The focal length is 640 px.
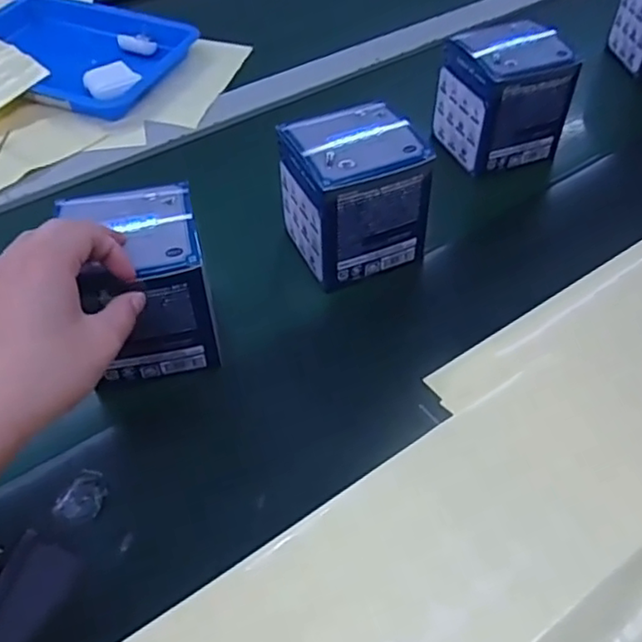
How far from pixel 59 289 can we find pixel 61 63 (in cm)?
46.9

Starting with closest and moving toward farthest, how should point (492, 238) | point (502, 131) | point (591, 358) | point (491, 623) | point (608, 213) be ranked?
point (491, 623)
point (591, 358)
point (502, 131)
point (492, 238)
point (608, 213)

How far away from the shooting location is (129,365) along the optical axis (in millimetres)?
396

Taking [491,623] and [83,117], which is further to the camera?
[83,117]

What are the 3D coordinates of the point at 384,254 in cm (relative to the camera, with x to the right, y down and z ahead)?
(4.6, -4.8, 45.7)

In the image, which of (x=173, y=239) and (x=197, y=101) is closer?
(x=173, y=239)

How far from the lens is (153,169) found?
1.905ft

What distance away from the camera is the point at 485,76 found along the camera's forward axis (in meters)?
0.495

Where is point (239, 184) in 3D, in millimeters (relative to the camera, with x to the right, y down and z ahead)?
(-77, -130, 607)

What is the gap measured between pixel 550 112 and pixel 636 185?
0.250m

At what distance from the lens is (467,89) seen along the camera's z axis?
1.701 ft

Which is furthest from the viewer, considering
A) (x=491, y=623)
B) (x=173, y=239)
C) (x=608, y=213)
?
(x=608, y=213)

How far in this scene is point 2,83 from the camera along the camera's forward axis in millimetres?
600

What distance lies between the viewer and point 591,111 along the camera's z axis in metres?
0.743

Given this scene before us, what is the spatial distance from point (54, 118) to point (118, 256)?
346 millimetres

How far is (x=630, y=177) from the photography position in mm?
713

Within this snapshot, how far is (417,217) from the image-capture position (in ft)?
1.462

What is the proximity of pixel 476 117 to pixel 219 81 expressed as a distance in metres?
0.282

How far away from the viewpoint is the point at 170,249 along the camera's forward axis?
353 millimetres

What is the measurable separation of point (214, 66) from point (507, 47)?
32.4cm

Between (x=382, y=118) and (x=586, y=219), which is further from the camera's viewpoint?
(x=586, y=219)

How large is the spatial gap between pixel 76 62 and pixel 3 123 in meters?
0.112

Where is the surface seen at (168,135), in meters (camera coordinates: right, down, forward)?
(-0.142, -0.172, 0.592)
